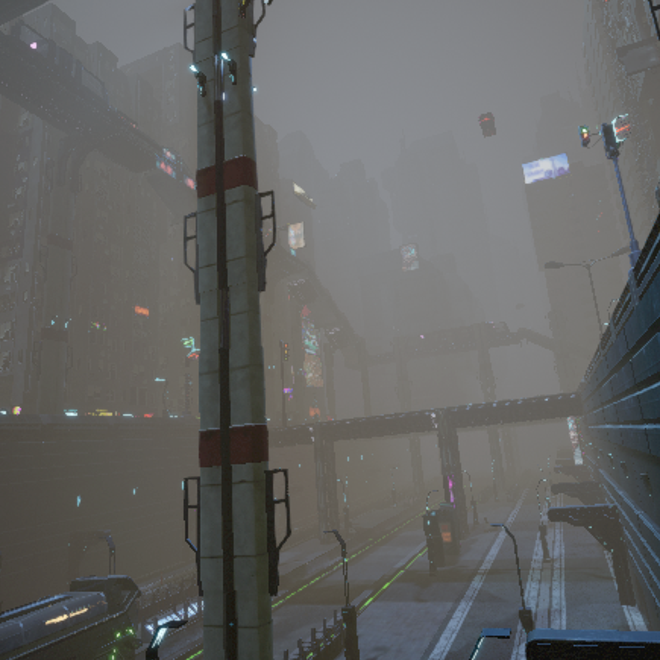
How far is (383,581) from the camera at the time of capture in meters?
34.8

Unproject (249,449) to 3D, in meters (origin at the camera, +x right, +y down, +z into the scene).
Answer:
(-2.27, 3.54, 14.66)

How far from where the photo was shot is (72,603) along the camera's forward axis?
75.2ft

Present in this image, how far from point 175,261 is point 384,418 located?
47.4 meters

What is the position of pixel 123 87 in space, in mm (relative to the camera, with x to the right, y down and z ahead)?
(-27675, -33171, 70290)

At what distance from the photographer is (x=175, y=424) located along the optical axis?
52.8 meters

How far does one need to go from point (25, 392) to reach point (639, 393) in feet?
172

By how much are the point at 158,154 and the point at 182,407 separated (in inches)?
1380

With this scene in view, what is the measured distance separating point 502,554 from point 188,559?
30515 mm

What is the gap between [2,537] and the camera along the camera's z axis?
118 ft

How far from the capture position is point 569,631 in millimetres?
9976

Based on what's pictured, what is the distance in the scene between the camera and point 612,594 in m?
25.3

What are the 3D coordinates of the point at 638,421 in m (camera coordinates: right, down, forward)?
(9.12, 2.70, 13.36)

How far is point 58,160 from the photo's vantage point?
165 ft

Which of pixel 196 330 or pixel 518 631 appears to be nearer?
pixel 518 631

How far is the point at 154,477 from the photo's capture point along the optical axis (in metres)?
48.5

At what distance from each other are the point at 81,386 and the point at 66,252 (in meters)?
14.5

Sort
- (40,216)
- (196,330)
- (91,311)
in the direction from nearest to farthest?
(40,216) < (91,311) < (196,330)

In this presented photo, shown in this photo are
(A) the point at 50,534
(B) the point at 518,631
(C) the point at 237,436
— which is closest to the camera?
(C) the point at 237,436

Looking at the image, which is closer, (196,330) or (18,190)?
(18,190)

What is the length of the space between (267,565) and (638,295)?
1280cm

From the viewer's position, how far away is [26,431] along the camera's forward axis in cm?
3949
